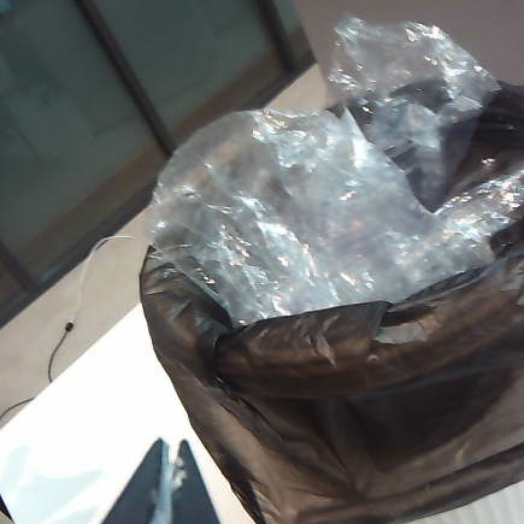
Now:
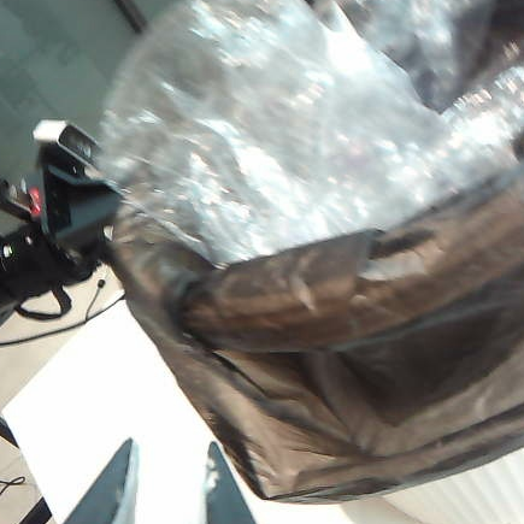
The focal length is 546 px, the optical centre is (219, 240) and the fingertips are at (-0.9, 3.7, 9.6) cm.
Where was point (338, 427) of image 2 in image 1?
[340, 470]
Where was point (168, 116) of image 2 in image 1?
[205, 190]
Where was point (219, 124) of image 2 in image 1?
[250, 201]
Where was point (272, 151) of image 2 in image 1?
[292, 227]
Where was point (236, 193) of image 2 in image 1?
[258, 259]
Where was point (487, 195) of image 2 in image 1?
[474, 283]
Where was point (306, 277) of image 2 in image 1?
[328, 337]
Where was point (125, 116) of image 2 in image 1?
[172, 187]
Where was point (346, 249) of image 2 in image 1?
[362, 317]
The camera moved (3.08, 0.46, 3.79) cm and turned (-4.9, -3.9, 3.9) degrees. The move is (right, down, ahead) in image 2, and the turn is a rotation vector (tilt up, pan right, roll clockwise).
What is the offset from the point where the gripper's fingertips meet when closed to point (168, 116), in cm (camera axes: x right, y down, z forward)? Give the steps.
In image 1: (205, 190)
Lens distortion: small
With the camera's turn undone = (205, 190) rotated by (4.9, 3.9, -3.9) degrees = (237, 142)
Disparity in x = 237 − 168 = 69 px
Pixels from centre = 237 − 219 = 18 px
Depth = (focal length × move right − pixels from centre × move ahead) ÷ disparity = (546 × 3.08 − 18 × 3.79) ÷ 69 = (1681.68 − 68.22) ÷ 69 = 1613.46 ÷ 69 = 23.4 cm
Right of the camera = (x − centre x) × depth ÷ focal length = (168 − 219) × 23.4 ÷ 546 = -2.2 cm
Down from the camera = (y − centre y) × depth ÷ focal length = (116 − 240) × 23.4 ÷ 546 = -5.3 cm
From the fingertips = (right, down, depth) − fingertips = (-2.2, -5.3, 23.4) − (-0.9, 3.7, 9.6) = (-1.3, -9.0, 13.8) cm
Between the fingers? no
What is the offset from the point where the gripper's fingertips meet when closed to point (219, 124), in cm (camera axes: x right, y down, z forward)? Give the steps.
In image 1: (250, 201)
Lens distortion: small
With the camera's turn undone = (250, 201) rotated by (4.9, 3.9, -3.9) degrees = (284, 150)
Disparity in x = 284 − 219 = 65 px
Pixels from centre = 284 − 219 = 65 px
Depth = (focal length × move right − pixels from centre × move ahead) ÷ disparity = (546 × 3.08 − 65 × 3.79) ÷ 65 = (1681.68 − 246.35) ÷ 65 = 1435.33 ÷ 65 = 22.1 cm
Right of the camera = (x − centre x) × depth ÷ focal length = (219 − 219) × 22.1 ÷ 546 = 0.0 cm
Down from the camera = (y − centre y) × depth ÷ focal length = (124 − 240) × 22.1 ÷ 546 = -4.7 cm
From the fingertips = (right, down, depth) − fingertips = (0.0, -4.7, 22.1) − (-0.9, 3.7, 9.6) = (0.9, -8.4, 12.5) cm
Between the fingers? no
